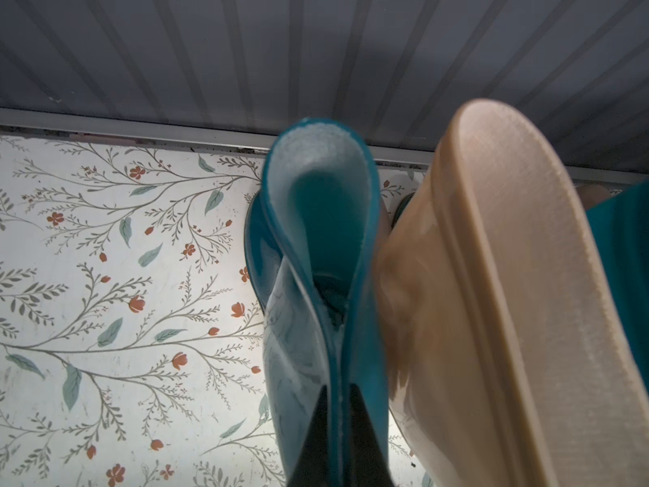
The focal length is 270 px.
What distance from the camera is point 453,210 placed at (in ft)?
0.28

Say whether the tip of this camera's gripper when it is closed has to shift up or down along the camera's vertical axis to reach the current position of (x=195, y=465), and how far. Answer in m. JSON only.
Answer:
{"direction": "down", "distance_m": 0.158}

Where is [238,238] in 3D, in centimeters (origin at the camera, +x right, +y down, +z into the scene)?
(-10.3, -0.6, 33.5)

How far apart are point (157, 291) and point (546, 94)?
499mm

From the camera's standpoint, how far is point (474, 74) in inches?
11.45

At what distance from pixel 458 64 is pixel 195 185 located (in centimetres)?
32.4

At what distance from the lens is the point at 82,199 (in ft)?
1.05

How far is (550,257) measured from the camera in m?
0.09

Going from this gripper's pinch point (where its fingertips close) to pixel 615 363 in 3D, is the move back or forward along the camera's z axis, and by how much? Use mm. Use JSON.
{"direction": "back", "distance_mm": 20}

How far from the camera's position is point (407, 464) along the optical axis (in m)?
0.30

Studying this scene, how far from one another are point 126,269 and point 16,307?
101mm

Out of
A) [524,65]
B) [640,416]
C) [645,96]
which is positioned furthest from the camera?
[645,96]

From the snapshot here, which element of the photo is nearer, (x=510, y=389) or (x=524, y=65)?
(x=510, y=389)

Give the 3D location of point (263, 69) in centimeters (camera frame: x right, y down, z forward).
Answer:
(-6.4, -17.4, 29.4)

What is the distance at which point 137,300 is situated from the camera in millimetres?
305

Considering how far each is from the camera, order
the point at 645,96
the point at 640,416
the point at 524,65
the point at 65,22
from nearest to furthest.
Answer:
the point at 640,416
the point at 65,22
the point at 524,65
the point at 645,96

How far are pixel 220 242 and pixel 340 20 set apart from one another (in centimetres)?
24.7

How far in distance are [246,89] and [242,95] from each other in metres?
0.01

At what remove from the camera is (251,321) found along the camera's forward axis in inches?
12.45

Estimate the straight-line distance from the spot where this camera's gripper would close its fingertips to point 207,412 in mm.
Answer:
260

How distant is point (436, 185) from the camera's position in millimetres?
95

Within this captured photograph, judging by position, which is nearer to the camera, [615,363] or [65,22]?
[615,363]

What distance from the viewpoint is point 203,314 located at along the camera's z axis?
311 millimetres

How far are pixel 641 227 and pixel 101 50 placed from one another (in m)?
0.42

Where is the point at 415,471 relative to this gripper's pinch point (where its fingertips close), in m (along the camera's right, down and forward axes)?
(0.099, 0.191, 0.209)

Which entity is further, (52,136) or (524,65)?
(52,136)

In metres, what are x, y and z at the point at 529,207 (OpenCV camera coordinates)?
(0.071, -0.012, 0.091)
